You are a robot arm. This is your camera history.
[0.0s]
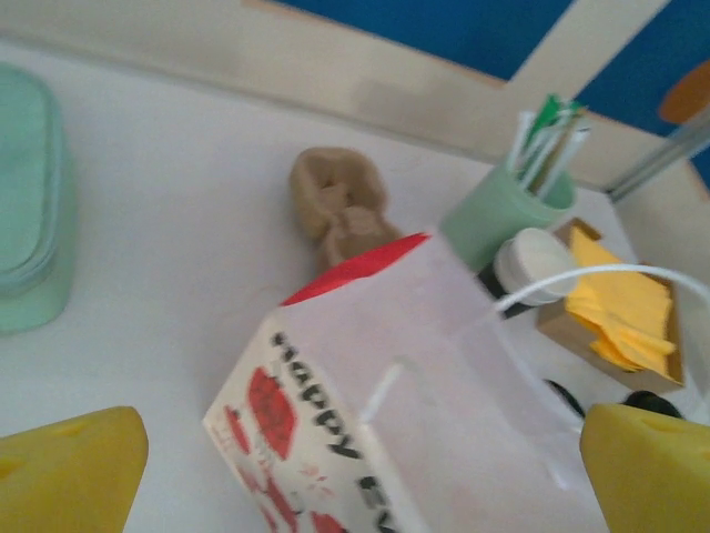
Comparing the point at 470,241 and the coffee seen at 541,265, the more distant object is the point at 470,241.
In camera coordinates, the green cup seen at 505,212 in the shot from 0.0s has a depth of 52.9 centimeters.
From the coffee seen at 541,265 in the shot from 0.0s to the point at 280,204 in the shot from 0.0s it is 31.9 centimeters.
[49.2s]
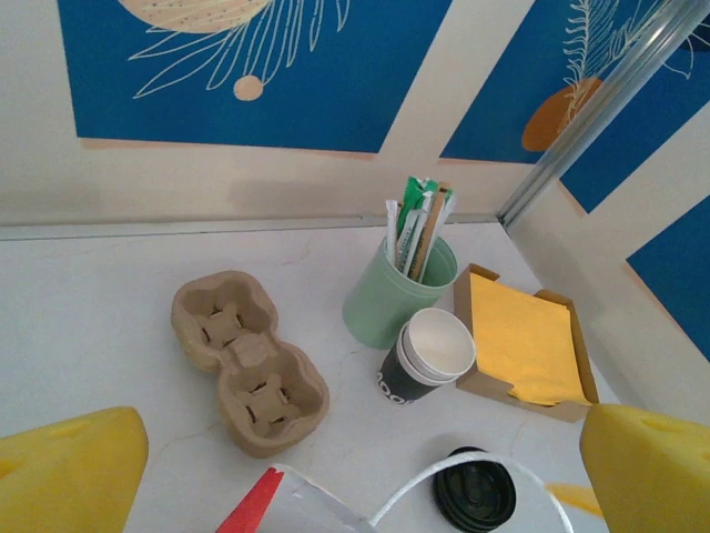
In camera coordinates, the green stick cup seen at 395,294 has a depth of 53.9 centimeters.
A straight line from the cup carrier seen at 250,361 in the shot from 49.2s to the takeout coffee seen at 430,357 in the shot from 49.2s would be 19.8 centimeters long.
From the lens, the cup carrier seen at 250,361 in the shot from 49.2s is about 46.8 centimeters away.
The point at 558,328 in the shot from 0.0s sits 59.9 centimeters from the camera.
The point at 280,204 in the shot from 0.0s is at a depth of 55.4 centimeters.
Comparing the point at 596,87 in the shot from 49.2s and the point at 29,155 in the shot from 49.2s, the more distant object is the point at 596,87 in the shot from 49.2s.
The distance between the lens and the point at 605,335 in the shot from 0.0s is 58.0 centimeters.
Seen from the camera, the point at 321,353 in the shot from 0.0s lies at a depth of 20.1 centimeters.
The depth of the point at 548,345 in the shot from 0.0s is 61.3 centimeters.
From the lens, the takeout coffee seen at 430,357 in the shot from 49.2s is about 48.8 centimeters away.
